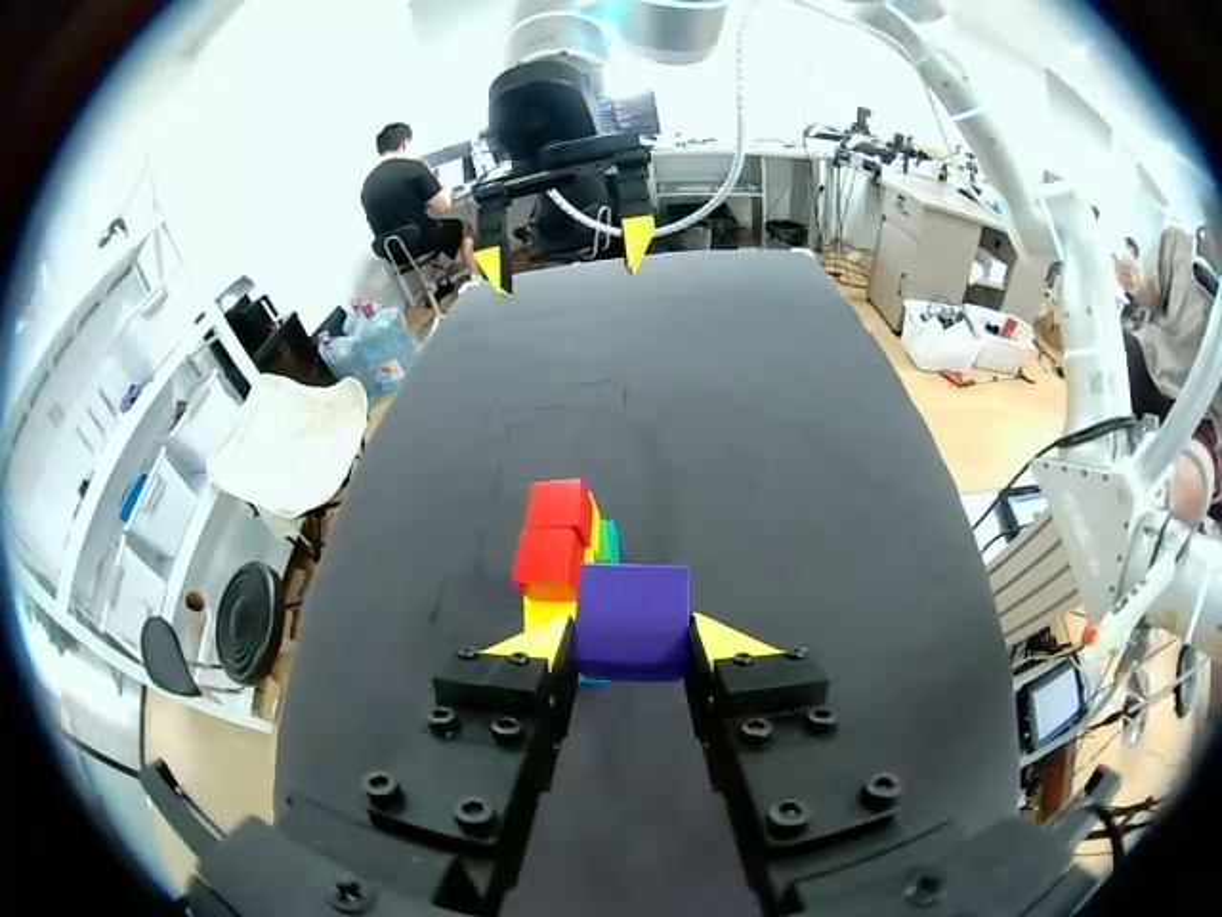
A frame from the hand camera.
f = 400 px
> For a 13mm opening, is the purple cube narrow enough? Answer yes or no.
no
